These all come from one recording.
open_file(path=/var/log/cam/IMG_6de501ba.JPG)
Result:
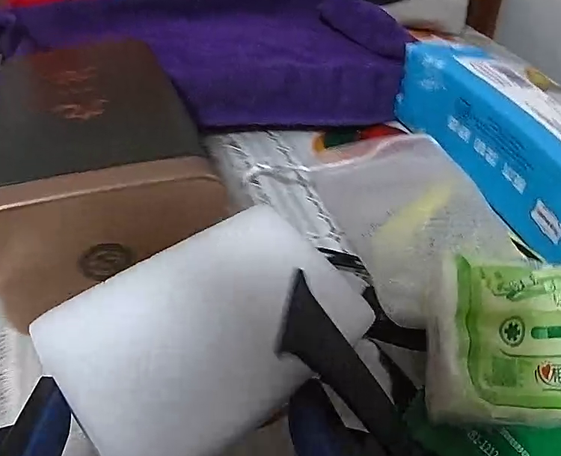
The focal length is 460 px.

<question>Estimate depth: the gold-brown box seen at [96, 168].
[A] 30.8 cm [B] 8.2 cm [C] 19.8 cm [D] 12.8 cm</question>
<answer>D</answer>
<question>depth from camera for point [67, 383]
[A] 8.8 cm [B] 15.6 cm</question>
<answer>A</answer>
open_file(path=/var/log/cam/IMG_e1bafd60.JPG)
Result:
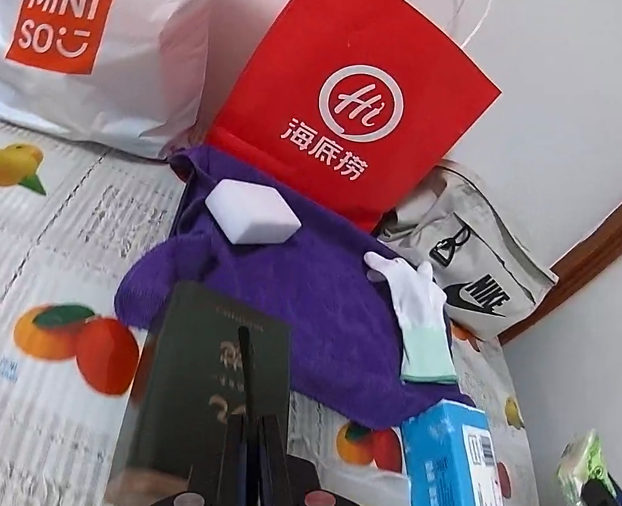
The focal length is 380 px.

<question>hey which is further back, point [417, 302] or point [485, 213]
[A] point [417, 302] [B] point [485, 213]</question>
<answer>B</answer>
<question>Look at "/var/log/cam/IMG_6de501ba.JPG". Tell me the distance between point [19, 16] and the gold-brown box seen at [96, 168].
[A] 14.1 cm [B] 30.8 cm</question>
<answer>B</answer>
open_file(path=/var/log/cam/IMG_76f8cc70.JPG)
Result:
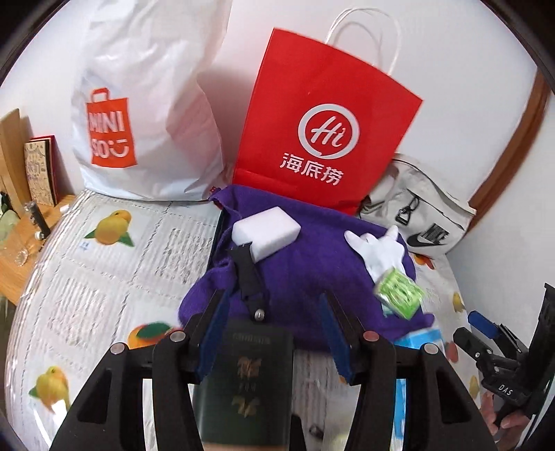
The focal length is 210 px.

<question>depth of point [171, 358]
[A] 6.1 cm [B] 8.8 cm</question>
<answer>A</answer>
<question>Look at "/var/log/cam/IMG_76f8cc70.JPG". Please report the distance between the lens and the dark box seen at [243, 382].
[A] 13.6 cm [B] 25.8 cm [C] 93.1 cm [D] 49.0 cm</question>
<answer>A</answer>
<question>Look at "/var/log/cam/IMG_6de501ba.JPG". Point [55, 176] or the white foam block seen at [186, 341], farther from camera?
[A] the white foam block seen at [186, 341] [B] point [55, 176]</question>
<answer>B</answer>
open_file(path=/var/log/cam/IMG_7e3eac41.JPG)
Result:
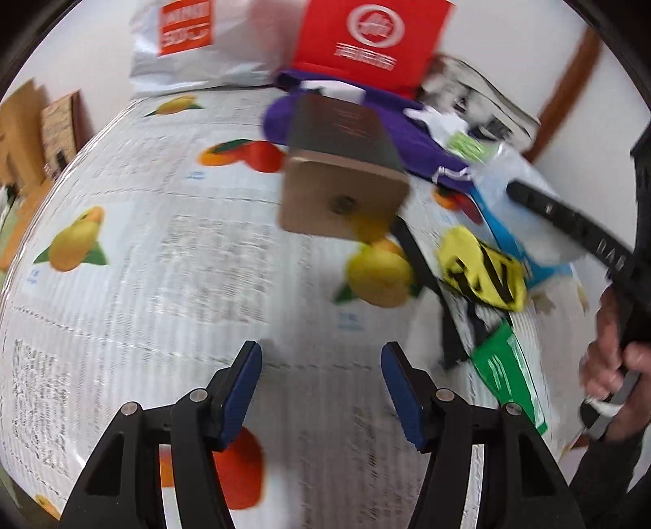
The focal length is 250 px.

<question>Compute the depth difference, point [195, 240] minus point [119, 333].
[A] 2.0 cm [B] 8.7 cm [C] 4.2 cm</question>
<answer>C</answer>
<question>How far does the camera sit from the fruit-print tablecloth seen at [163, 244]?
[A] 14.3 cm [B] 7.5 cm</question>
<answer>A</answer>
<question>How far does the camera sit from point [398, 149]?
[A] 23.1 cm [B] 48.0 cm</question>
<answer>A</answer>
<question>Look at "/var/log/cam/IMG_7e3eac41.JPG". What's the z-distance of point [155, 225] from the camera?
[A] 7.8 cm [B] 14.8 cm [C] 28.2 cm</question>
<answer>B</answer>
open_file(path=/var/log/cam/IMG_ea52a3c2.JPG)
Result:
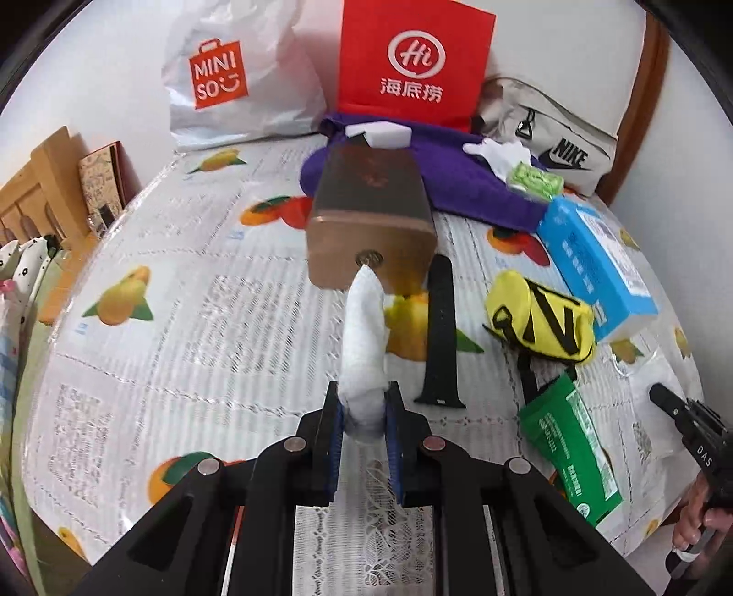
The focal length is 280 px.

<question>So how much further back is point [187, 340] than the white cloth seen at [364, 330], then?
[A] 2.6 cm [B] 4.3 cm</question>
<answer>B</answer>
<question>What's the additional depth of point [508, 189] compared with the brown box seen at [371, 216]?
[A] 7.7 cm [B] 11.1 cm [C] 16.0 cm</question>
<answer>C</answer>
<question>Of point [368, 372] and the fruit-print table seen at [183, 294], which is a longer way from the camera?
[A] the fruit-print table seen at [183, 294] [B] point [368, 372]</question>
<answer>A</answer>
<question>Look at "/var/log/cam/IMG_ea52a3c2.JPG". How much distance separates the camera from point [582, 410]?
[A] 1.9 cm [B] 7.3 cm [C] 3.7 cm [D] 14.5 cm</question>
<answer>D</answer>
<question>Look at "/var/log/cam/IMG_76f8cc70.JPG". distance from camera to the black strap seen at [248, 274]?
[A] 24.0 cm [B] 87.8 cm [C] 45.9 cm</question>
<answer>A</answer>
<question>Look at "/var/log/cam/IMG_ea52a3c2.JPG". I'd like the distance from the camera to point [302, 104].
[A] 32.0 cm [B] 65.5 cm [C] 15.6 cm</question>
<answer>A</answer>
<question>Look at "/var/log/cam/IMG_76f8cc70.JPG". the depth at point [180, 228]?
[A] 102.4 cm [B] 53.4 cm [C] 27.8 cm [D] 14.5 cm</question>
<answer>C</answer>
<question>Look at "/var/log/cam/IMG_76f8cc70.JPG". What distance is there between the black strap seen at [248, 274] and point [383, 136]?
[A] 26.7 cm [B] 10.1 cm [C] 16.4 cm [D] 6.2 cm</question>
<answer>A</answer>
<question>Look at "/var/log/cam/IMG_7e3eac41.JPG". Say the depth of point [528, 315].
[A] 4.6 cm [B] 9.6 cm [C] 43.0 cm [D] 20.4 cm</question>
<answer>D</answer>
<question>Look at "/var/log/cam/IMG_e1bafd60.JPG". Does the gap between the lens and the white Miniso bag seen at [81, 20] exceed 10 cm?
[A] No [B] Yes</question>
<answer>B</answer>
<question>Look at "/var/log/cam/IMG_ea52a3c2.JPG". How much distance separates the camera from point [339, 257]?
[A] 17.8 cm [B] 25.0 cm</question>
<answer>A</answer>
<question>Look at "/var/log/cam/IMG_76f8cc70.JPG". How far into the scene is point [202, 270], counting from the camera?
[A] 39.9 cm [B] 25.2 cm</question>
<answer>B</answer>
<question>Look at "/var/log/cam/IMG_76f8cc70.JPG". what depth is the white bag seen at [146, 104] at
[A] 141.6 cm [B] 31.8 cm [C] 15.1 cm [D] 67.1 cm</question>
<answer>C</answer>
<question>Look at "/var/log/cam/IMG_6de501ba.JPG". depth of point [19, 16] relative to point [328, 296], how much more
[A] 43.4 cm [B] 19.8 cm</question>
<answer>B</answer>
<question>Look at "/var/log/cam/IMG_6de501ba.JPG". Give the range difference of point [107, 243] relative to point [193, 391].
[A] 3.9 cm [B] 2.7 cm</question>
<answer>A</answer>
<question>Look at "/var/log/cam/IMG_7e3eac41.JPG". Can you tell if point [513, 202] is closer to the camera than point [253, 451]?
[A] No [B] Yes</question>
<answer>A</answer>
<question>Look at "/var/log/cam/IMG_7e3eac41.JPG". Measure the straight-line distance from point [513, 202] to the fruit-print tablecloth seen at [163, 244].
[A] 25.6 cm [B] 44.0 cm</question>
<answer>A</answer>
